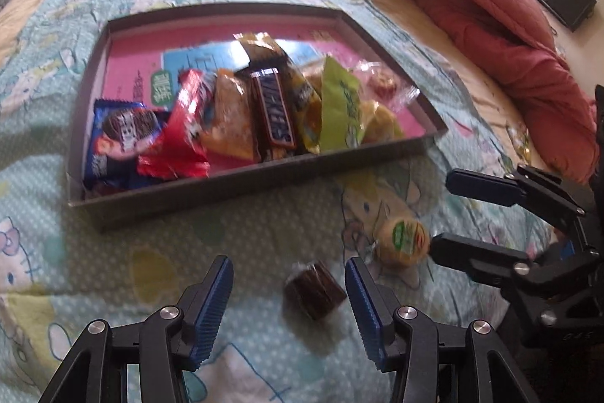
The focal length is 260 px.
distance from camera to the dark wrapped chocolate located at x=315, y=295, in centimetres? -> 13.5
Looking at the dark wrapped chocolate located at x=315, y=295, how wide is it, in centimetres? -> 2.4
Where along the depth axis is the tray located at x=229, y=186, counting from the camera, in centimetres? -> 14.4
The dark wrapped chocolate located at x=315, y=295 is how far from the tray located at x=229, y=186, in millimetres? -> 77
